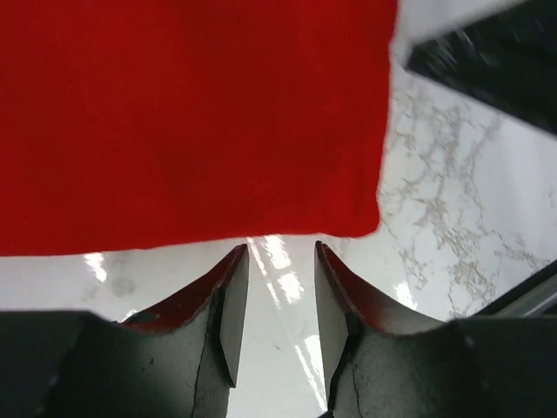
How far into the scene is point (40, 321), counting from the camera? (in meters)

about 0.034 metres

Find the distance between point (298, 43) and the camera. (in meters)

about 0.189 metres

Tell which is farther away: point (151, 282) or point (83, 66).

point (151, 282)

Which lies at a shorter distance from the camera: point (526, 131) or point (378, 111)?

point (378, 111)

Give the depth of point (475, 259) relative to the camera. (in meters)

about 0.302 metres

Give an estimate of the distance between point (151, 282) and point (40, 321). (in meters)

about 0.188 metres

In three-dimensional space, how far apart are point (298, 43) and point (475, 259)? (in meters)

about 0.240 metres

